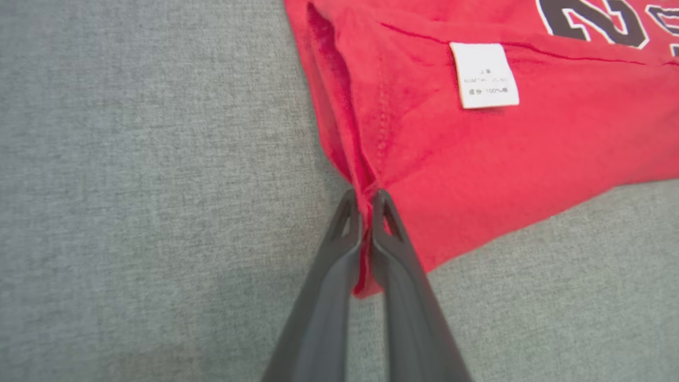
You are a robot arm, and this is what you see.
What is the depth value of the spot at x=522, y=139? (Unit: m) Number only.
0.135
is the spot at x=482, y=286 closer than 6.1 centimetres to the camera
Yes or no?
no
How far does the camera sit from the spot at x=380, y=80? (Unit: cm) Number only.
12.5
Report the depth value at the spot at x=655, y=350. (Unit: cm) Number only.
13.9
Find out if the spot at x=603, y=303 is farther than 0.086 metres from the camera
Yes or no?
yes
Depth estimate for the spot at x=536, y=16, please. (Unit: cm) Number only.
15.4
